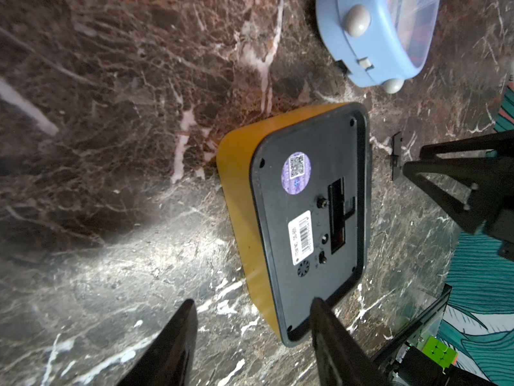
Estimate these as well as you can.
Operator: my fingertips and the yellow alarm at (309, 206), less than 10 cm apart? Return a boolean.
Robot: True
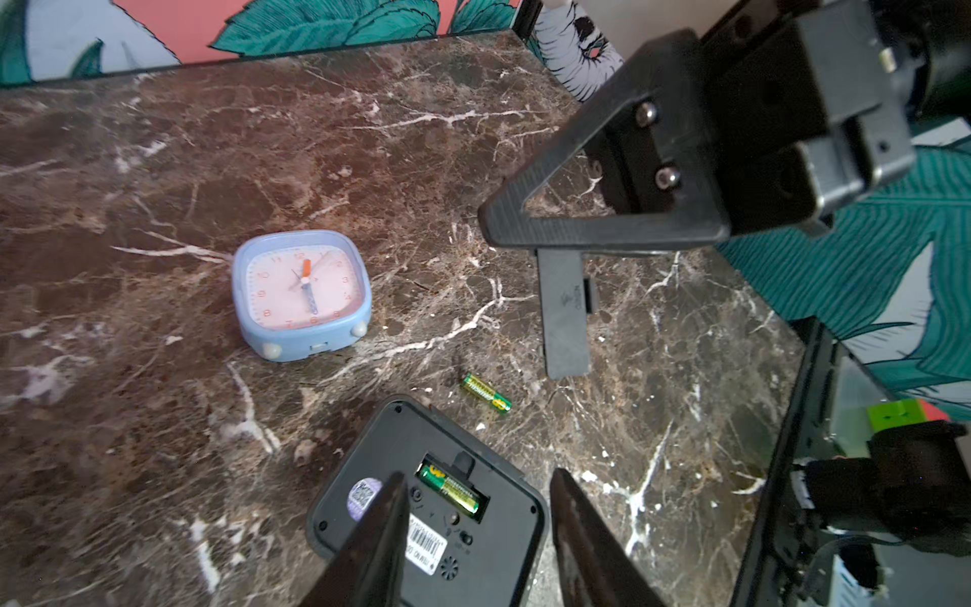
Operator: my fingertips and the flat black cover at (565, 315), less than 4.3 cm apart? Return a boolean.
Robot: False
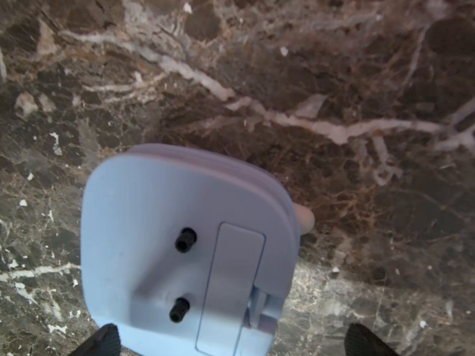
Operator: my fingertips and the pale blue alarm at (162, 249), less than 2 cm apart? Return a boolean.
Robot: False
